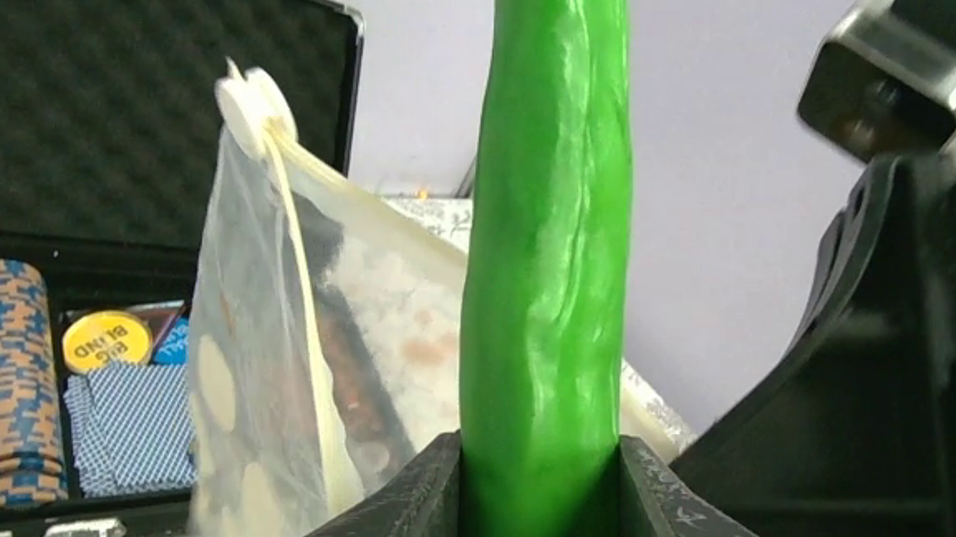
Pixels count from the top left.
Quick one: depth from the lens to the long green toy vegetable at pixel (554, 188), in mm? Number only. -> 121
